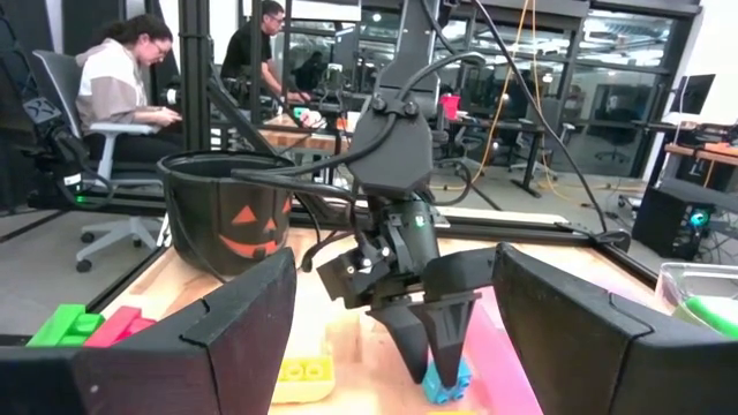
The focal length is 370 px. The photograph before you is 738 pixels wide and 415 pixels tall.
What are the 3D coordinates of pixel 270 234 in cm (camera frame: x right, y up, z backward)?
(-12.2, -4.0, -47.2)

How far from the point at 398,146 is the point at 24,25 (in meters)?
3.473

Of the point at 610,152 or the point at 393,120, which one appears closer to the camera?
the point at 393,120

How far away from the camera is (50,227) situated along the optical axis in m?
2.346

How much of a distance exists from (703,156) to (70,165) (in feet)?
12.537

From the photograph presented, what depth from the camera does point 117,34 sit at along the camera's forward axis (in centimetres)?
191.3

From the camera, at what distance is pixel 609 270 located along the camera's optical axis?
0.605 meters

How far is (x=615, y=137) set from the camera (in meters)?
4.953

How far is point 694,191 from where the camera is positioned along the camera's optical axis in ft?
9.414

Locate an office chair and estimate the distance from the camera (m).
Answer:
[106, 145], 1.773 m

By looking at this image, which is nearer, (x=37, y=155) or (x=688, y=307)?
(x=688, y=307)

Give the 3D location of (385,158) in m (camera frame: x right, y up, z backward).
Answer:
(0.013, 0.031, -0.267)

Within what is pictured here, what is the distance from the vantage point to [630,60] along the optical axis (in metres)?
4.680

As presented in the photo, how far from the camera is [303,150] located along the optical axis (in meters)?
1.609

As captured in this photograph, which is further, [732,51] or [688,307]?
[732,51]

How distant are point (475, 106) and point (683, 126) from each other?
6.575 ft

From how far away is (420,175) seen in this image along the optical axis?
0.262m

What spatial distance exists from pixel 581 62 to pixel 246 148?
17.374 feet
